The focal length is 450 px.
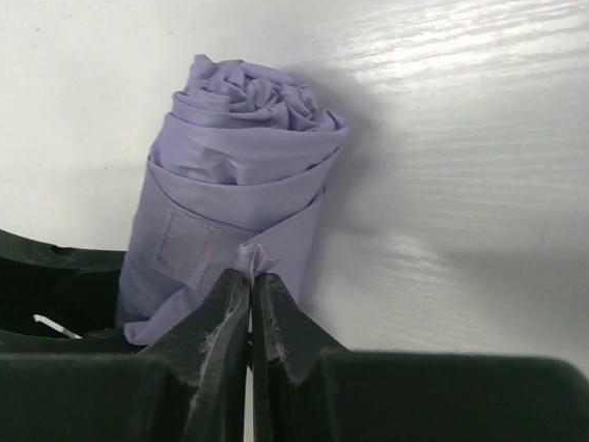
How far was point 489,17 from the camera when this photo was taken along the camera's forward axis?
0.143 m

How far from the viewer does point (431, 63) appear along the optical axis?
156 mm

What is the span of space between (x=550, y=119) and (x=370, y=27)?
68 millimetres

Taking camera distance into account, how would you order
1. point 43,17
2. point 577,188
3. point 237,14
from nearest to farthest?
1. point 577,188
2. point 237,14
3. point 43,17

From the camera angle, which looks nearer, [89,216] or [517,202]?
[517,202]

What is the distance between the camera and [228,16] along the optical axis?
0.198 meters

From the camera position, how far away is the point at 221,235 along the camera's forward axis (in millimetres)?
154

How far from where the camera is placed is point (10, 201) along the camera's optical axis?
381mm

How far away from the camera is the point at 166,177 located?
0.151 meters

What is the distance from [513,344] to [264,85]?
0.411 feet

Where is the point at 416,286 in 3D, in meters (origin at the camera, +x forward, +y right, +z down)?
(0.179, 0.047, 0.026)

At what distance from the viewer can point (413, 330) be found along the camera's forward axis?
18.4 centimetres

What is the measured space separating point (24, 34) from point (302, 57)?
0.238 metres

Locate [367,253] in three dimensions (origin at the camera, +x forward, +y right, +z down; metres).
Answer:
(0.187, 0.029, 0.013)

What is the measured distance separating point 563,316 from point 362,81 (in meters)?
0.106

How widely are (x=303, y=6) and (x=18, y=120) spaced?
273 millimetres

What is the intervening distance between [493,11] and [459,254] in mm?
80

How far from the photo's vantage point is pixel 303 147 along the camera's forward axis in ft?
0.496

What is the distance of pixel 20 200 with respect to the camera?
1.208 ft

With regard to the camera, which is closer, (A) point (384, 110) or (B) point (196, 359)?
(B) point (196, 359)

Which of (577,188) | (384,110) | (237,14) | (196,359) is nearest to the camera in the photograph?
(196,359)

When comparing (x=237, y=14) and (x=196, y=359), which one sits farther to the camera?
(x=237, y=14)

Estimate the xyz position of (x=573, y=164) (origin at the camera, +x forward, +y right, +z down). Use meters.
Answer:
(0.140, 0.083, -0.017)
